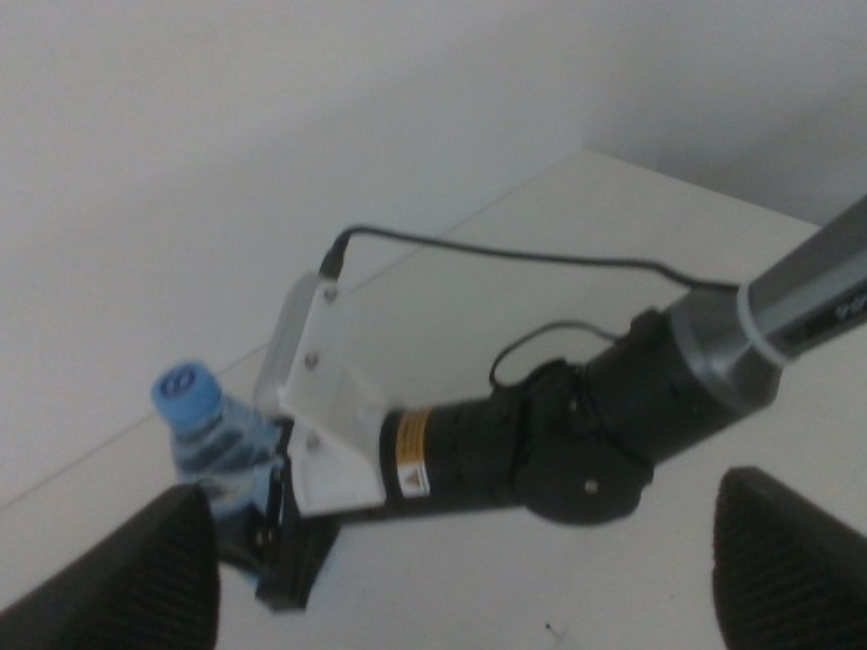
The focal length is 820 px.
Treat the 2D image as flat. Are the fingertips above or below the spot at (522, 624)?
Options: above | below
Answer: above
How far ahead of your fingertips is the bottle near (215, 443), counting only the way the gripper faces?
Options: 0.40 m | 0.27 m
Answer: 0.27 m
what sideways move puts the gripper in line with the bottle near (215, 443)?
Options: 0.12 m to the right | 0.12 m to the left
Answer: 0.12 m to the left
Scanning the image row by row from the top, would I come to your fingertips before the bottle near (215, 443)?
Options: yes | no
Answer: no
